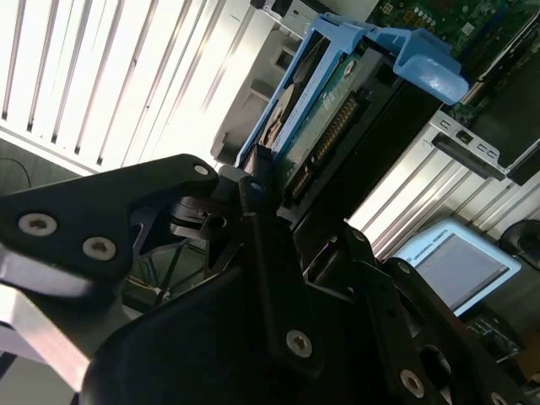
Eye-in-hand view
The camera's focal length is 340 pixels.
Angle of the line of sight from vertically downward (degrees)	32
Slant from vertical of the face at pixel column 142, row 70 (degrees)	90
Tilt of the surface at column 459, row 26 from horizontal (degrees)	2
